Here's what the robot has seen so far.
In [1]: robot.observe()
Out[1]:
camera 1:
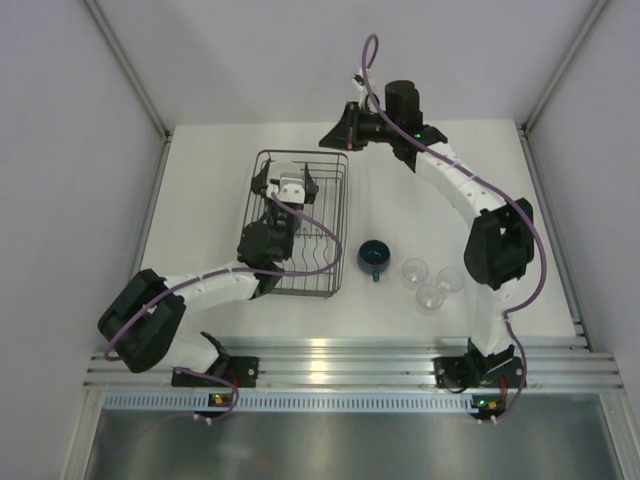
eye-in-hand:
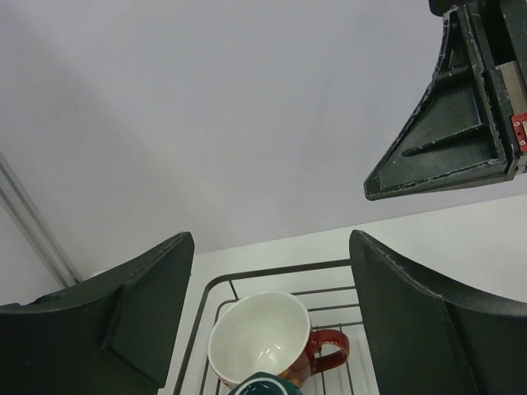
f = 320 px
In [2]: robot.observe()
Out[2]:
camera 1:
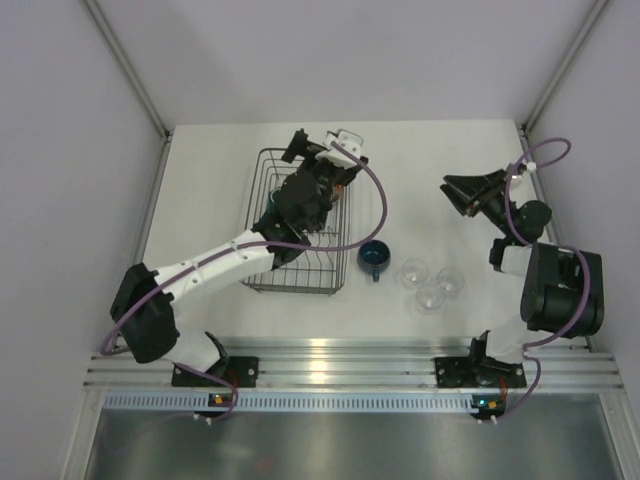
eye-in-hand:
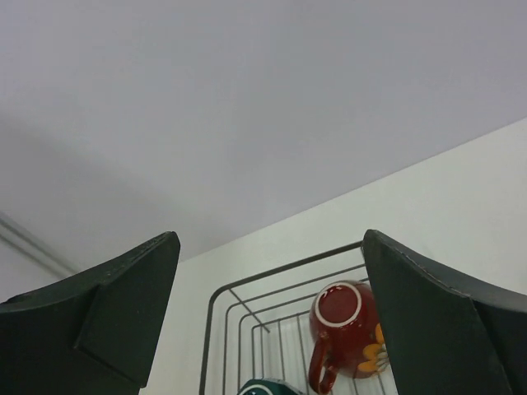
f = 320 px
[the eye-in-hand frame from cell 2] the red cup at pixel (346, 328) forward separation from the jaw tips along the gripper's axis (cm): 3.5
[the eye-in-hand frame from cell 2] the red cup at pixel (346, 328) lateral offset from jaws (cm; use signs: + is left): -8.4
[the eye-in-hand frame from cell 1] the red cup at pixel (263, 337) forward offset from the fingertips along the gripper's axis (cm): 3.8
